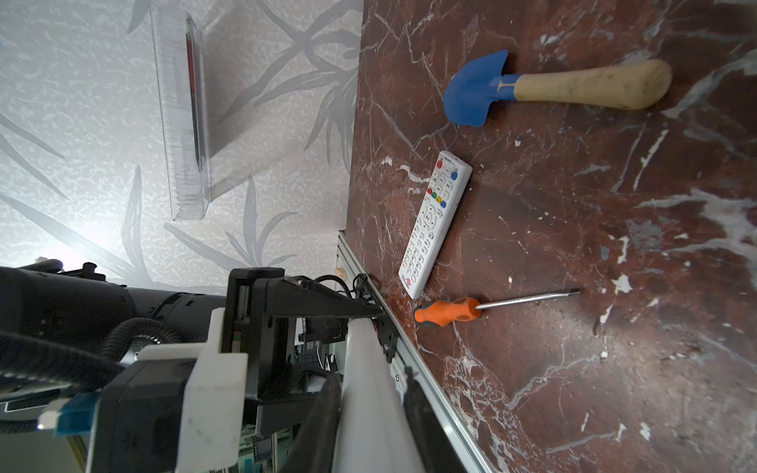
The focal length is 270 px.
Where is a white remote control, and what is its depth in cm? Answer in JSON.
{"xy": [450, 174], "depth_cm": 29.4}
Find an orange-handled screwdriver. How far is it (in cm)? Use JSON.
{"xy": [440, 312], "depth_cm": 30.8}
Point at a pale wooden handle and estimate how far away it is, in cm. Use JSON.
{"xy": [632, 86], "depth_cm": 14.4}
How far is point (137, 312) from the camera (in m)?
0.177
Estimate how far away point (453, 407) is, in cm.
32.7
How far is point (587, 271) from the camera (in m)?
0.186
